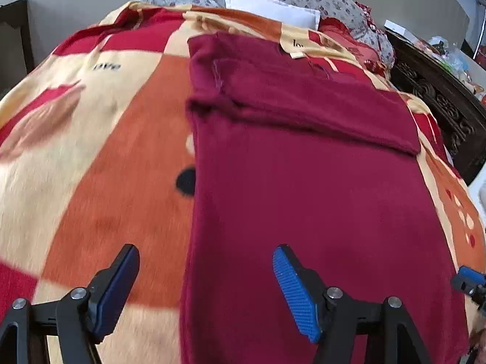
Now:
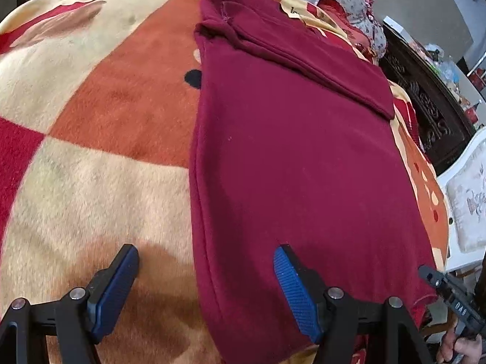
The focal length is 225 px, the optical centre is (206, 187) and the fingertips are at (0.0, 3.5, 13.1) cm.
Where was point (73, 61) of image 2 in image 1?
[52, 183]
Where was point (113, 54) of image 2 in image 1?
[95, 166]
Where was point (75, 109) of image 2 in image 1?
[62, 245]
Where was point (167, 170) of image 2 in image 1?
[160, 316]
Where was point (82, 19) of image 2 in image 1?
[60, 118]
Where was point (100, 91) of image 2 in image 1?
[84, 222]
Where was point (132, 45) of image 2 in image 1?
[115, 147]
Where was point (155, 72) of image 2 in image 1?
[142, 183]
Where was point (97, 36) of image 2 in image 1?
[75, 142]
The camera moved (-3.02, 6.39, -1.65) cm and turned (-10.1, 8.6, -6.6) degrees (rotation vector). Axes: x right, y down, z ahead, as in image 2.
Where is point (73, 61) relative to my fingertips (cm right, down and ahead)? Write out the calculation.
Same point in image 1: (52, 183)
Lens distortion: too large to triangulate
Depth by eye ≈ 14.7 cm
Right of the camera ≈ -11.6 cm
Down from the camera ≈ -10.9 cm
Offset = (right, down, depth) - fingertips = (-11.6, -10.9, 14.7) - (0.0, 3.5, 13.1) = (-11.6, -14.4, 1.6) cm
Would the fingertips close on that exact spot? no
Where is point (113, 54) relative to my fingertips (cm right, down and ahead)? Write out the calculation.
Same point in image 1: (95, 166)
Lens distortion: too large to triangulate
Depth by eye ≈ 17.0 cm
Right of the camera ≈ -8.7 cm
Down from the camera ≈ -12.3 cm
Offset = (right, down, depth) - fingertips = (-8.7, -12.3, 17.0) - (0.0, 3.5, 13.1) = (-8.7, -15.8, 3.9) cm
Would the fingertips close on that exact spot? no
